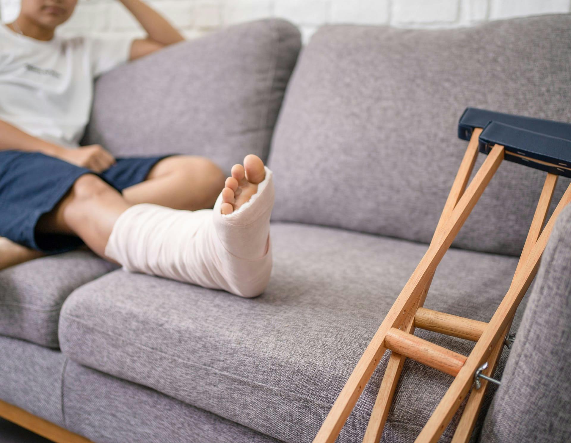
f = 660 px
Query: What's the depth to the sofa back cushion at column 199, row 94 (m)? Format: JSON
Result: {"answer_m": 1.39}
